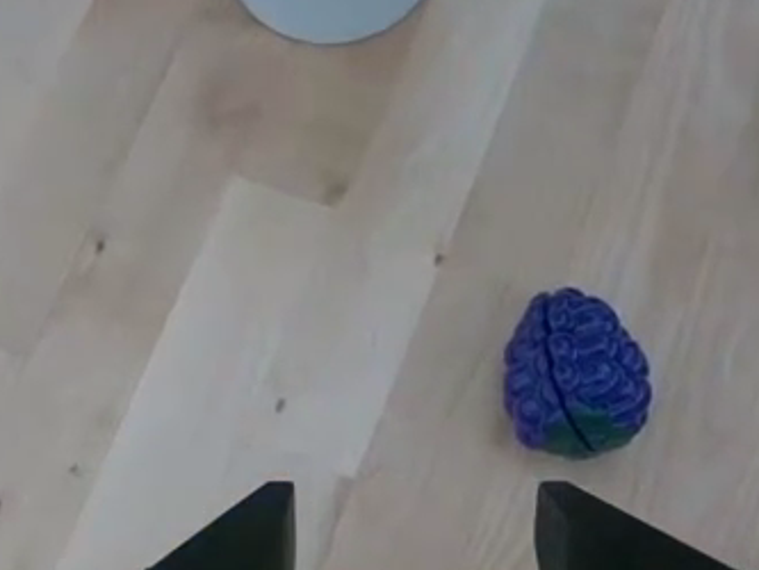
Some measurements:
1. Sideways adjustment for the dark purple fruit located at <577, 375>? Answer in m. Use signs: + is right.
0.060
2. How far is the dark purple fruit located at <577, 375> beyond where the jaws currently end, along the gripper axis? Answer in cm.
12.7
